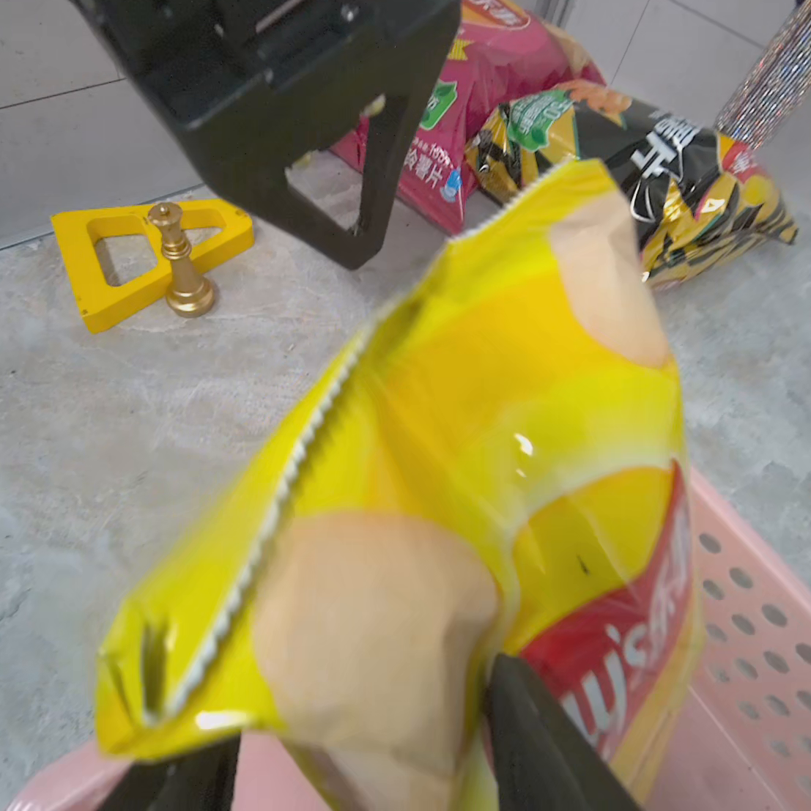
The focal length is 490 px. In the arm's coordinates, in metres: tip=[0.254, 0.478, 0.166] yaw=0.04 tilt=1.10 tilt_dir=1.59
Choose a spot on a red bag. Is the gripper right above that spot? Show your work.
Red bag: pixel (511, 55)
Where the gripper would land: (352, 738)
Offset right in the picture ≈ 0.103 m
Offset up in the picture ≈ 0.382 m
Picture right, in the arm's axes = (cos(yaw), sin(yaw)) = (cos(0.04), sin(0.04)) = (0.999, 0.040)
Picture up, in the arm's axes = (-sin(yaw), cos(yaw)) = (-0.040, 0.999)
Move = offset right × picture right + offset up × picture up = 0.103 × (0.999, 0.040) + 0.382 × (-0.040, 0.999) = (0.088, 0.386) m
Goal = tip + move = (0.254, 0.478) + (0.088, 0.386) = (0.342, 0.864) m
Length of the move = √(0.088² + 0.386²) = 0.396 m
Lined up (within 0.02 m)? 0.396 ≥ 0.02, so no
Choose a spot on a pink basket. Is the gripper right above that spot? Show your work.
Pink basket: pixel (799, 730)
Where the gripper would land: (352, 738)
Offset right in the picture ≈ 0.174 m
Offset up in the picture ≈ 0.002 m
Picture right, in the arm's axes = (cos(yaw), sin(yaw)) = (cos(0.04), sin(0.04)) = (0.999, 0.040)
Picture up, in the arm's axes = (-sin(yaw), cos(yaw)) = (-0.040, 0.999)
Move = offset right × picture right + offset up × picture up = 0.174 × (0.999, 0.040) + 0.002 × (-0.040, 0.999) = (0.174, 0.009) m
Goal = tip + move = (0.254, 0.478) + (0.174, 0.009) = (0.428, 0.487) m
Length of the move = √(0.174² + 0.009²) = 0.174 m
Lined up (within 0.02 m)? 0.174 ≥ 0.02, so no
